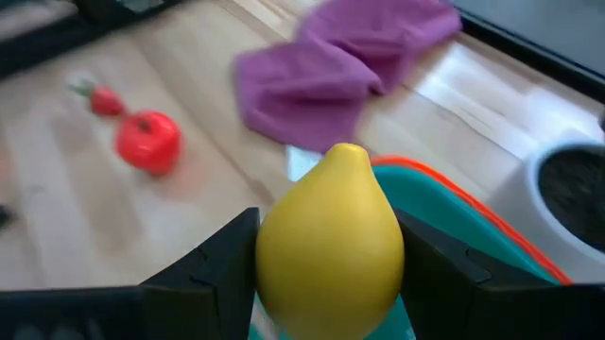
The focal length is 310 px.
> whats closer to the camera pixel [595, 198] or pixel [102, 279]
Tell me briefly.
Pixel [595, 198], it seems.
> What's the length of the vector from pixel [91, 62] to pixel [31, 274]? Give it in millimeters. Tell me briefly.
About 293mm, straight-line.
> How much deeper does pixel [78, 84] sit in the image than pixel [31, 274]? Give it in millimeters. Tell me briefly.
It's 135mm farther away.
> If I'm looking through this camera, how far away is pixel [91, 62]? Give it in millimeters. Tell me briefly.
That's 424mm.
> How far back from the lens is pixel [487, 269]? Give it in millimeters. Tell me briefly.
It's roughly 65mm from the lens.
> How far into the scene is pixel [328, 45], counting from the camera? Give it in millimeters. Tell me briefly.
About 362mm from the camera.
